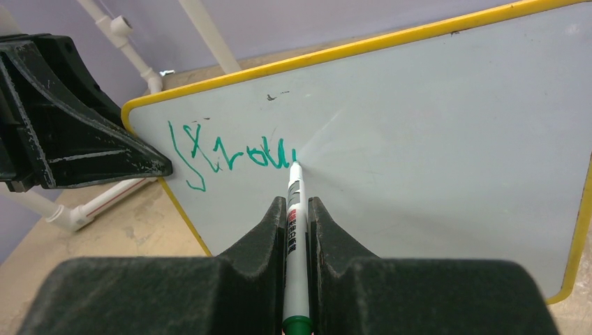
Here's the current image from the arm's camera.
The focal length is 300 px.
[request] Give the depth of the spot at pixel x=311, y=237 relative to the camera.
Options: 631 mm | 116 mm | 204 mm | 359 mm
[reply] 116 mm
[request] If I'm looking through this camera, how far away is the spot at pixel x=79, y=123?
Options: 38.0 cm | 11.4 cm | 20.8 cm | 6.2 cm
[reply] 20.8 cm
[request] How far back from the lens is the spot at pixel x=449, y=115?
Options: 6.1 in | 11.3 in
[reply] 6.1 in
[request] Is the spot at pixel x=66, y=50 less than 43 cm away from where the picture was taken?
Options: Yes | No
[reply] Yes
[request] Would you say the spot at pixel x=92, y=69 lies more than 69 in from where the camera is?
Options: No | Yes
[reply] No
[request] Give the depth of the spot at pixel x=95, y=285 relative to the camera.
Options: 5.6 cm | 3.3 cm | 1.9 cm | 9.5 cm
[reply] 3.3 cm
